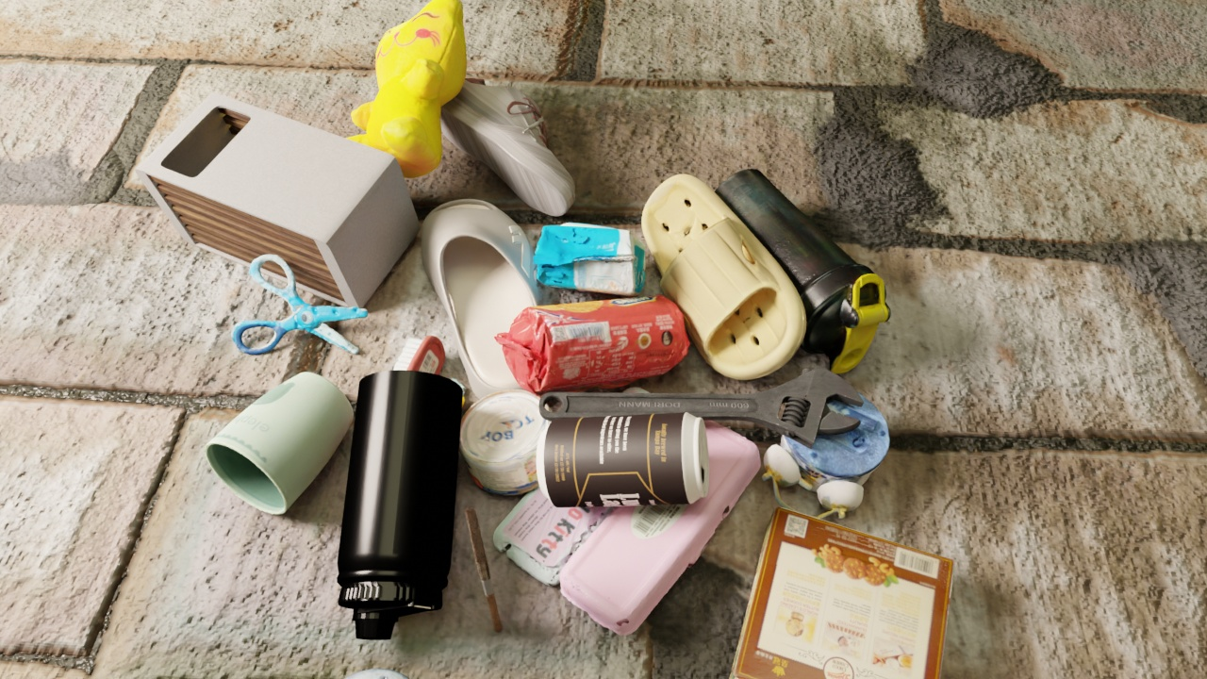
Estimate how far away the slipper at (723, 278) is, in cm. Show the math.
Edges: (659, 186), (780, 368)
Physical size across the view ≈ 20.9 cm
Size in the image = √((780 - 659)² + (368 - 186)²) = 219 px
Focal length ≈ 870 px
Depth = focal length · physical size / size in the image = 870 · 20.9 / 219 = 83.0 cm
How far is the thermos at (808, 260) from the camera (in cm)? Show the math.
Edges: (716, 189), (876, 331)
Physical size across the view ≈ 20.9 cm
Size in the image = √((876 - 716)² + (331 - 189)²) = 214 px
Depth = focal length · physical size / size in the image = 870 · 20.9 / 214 = 85.0 cm
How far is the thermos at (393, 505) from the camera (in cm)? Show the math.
Edges: (413, 370), (386, 639)
Physical size across the view ≈ 21.4 cm
Size in the image = √((413 - 386)² + (639 - 370)²) = 270 px
Depth = focal length · physical size / size in the image = 870 · 21.4 / 270 = 69.0 cm
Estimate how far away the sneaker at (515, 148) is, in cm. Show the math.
Edges: (449, 101), (573, 203)
Physical size across the view ≈ 17.6 cm
Size in the image = √((573 - 449)² + (203 - 101)²) = 161 px
Depth = focal length · physical size / size in the image = 870 · 17.6 / 161 = 95.1 cm
